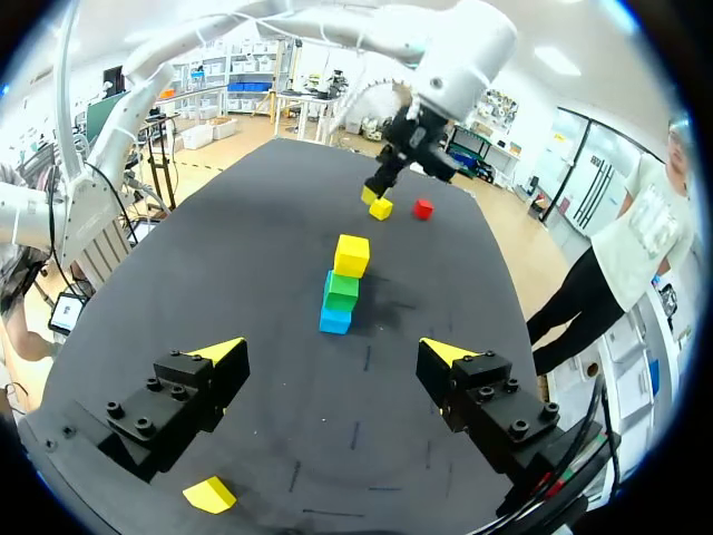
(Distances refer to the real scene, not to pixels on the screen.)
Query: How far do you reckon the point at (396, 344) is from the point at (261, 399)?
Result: The segment joining the point at (396, 344) and the point at (261, 399) has a length of 16.3 centimetres.
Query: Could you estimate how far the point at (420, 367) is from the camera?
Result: The camera sees the point at (420, 367) at a depth of 10.1 centimetres.
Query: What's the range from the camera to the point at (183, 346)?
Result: Measured from the camera, the point at (183, 346) is 20.4 centimetres away.
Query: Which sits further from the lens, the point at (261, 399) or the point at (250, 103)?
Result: Given the point at (250, 103) and the point at (261, 399), the farther one from the lens is the point at (250, 103).
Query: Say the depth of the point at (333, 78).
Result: The point at (333, 78) sits 201.8 centimetres from the camera.
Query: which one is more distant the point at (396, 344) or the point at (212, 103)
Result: Seen from the camera, of the point at (396, 344) and the point at (212, 103) the further one is the point at (212, 103).
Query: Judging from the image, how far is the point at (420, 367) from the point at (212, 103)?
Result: distance from the point at (420, 367) to the point at (212, 103) is roughly 470.1 centimetres
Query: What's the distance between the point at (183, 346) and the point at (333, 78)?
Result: The Euclidean distance from the point at (183, 346) to the point at (333, 78) measures 275.8 centimetres.
